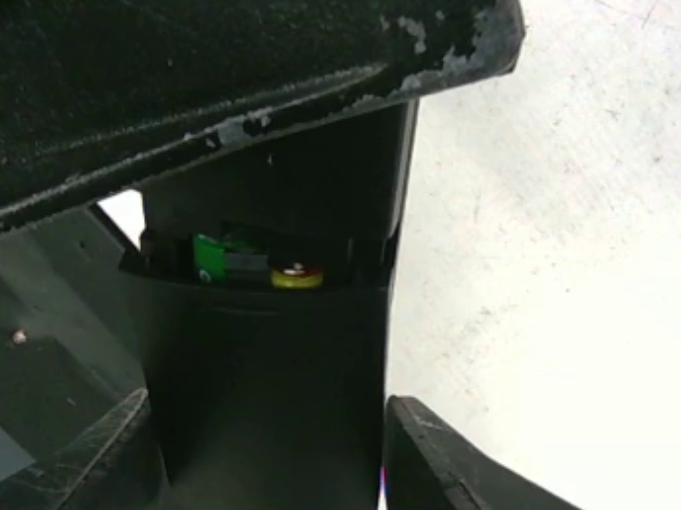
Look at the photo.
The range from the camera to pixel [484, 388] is 352mm.
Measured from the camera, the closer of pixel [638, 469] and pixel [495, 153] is pixel [495, 153].
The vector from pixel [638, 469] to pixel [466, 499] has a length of 302mm.
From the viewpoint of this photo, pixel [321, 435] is 125mm away.
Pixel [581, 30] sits 287mm from the camera.
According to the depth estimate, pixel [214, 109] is 81mm from the camera.
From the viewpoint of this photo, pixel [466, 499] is 89mm away.
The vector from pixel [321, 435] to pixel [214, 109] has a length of 63mm.
